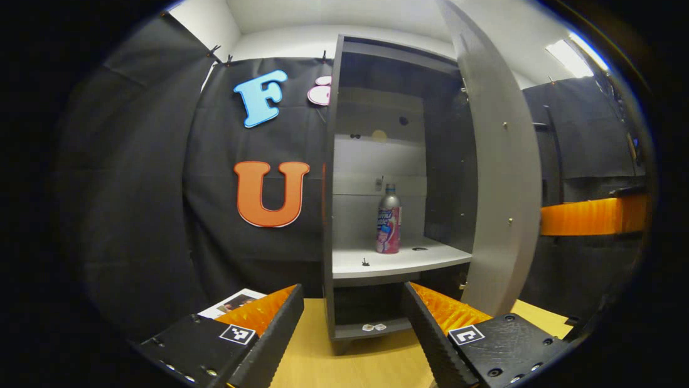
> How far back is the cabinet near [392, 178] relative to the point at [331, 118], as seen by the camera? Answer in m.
0.300
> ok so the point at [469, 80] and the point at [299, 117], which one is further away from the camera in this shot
point at [299, 117]
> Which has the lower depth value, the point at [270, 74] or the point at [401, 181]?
point at [401, 181]
